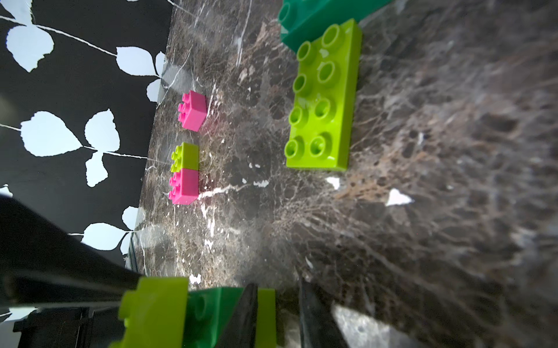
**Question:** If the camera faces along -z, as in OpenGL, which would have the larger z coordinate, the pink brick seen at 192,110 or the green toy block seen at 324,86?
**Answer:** The green toy block.

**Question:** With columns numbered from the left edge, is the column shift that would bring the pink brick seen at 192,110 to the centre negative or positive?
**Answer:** Positive.

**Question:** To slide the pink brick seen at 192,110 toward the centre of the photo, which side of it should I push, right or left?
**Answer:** Left.

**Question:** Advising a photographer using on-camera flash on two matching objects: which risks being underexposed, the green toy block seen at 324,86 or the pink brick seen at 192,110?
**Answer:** The pink brick.

